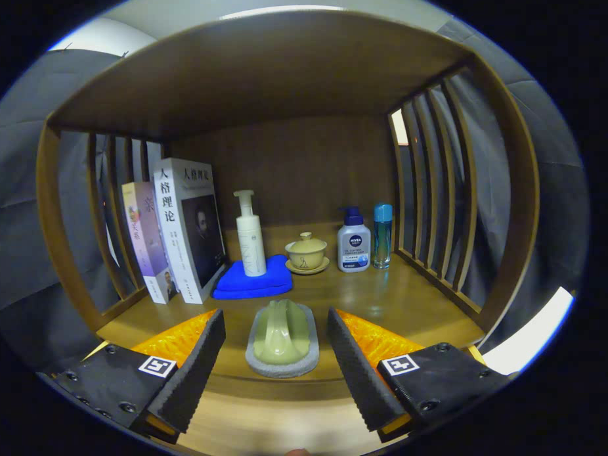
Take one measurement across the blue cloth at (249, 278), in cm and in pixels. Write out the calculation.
True span ~ 12.6 cm
Edge pixels: (217, 284), (290, 272)
Span in pixels = sqrt((290 - 217)**2 + (284 - 272)**2) = 74 px
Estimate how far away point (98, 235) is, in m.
0.251
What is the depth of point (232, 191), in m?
0.458
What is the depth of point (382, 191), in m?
0.420
